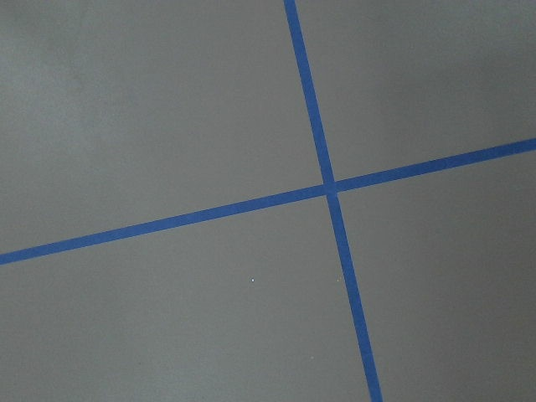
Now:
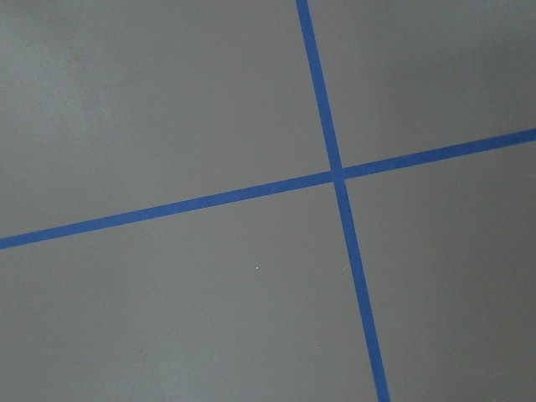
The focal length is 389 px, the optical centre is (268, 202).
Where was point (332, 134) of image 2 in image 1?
[324, 148]
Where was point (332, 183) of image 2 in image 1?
[324, 197]
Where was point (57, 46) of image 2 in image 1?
[56, 65]
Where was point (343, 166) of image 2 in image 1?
[335, 179]
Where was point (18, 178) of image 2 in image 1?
[18, 194]
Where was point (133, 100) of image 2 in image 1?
[131, 117]
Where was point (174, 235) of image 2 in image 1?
[172, 249]
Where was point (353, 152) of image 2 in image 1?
[344, 165]
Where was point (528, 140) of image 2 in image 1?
[514, 152]
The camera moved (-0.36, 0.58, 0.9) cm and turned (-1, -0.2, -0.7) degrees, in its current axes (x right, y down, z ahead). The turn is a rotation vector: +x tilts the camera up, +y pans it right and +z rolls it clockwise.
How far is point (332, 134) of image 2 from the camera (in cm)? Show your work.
Same point in image 1: (324, 148)
Lens distortion: small
With the camera's turn undone = (324, 148) rotated by (1, 0.2, 0.7) degrees = (326, 142)
Parallax in y = 142 - 134 = 8 px, too small to triangulate
Estimated depth: about 34.5 cm
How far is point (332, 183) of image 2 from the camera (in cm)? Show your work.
Same point in image 1: (324, 197)
Lens distortion: small
With the camera's turn undone = (324, 197) rotated by (1, 0.2, 0.7) degrees = (326, 191)
Parallax in y = 191 - 183 = 8 px, too small to triangulate
Estimated depth: about 34.6 cm
